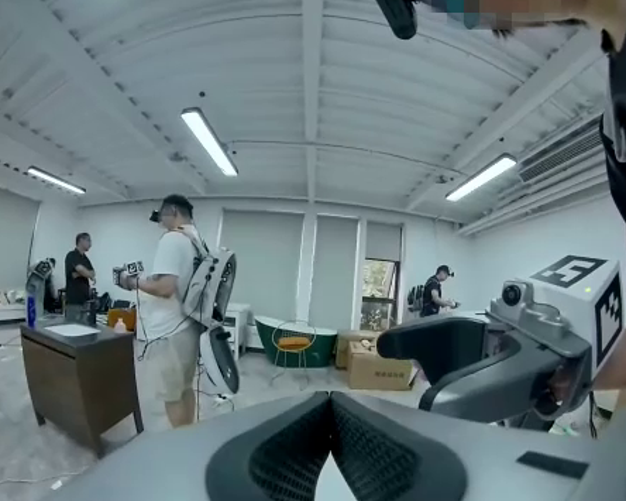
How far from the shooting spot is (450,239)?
3641 millimetres

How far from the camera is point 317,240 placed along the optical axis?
12.468ft

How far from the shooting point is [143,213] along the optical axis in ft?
12.302

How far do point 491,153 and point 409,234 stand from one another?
1978 millimetres

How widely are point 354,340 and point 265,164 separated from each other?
2.815m

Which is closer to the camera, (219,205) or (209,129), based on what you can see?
(209,129)

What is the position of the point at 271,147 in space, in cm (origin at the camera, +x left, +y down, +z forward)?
(53.2, -132.1, 264.1)

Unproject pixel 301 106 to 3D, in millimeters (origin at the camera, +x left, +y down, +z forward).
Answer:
(129, -1431, 1965)

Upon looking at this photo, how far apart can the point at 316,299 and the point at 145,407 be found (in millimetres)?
2853

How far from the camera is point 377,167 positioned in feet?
9.255

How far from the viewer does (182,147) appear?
8.493 feet

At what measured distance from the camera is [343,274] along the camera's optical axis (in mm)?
3699

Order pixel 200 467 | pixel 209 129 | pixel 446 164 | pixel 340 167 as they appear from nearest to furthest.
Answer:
1. pixel 200 467
2. pixel 209 129
3. pixel 446 164
4. pixel 340 167

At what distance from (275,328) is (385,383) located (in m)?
1.566

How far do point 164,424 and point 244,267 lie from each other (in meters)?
2.755

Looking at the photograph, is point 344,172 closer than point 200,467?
No

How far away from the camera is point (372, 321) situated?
11.929 ft

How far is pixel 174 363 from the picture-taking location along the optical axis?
940 millimetres

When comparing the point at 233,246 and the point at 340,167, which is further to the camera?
the point at 233,246

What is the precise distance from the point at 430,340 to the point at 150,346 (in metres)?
1.337

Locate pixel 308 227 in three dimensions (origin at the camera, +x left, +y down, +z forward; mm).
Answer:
(88, -402, 3790)

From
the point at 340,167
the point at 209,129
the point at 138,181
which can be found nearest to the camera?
the point at 209,129

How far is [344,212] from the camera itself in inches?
150.19
